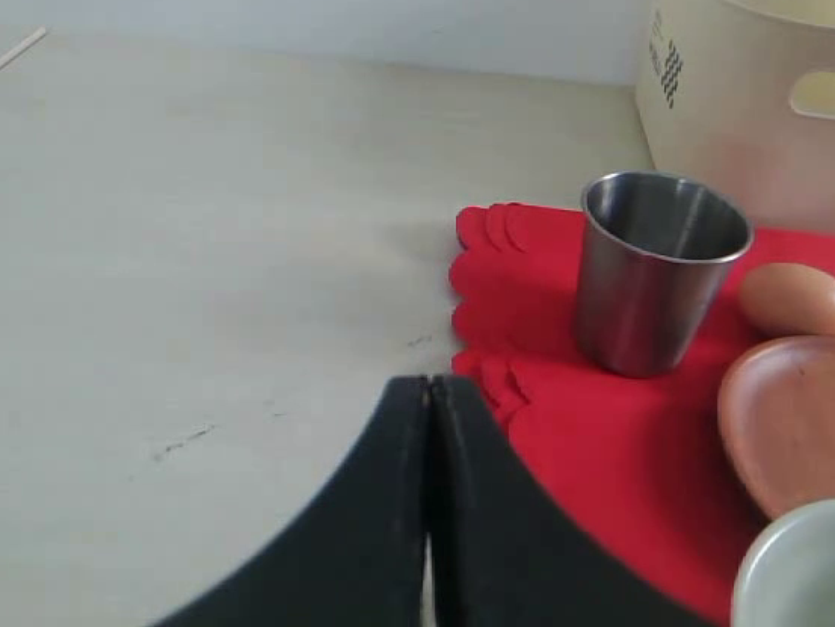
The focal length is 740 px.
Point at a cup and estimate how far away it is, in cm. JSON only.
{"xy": [653, 271], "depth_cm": 31.9}
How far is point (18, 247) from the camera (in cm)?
42.2
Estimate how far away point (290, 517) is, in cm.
29.5
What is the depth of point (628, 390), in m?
0.358
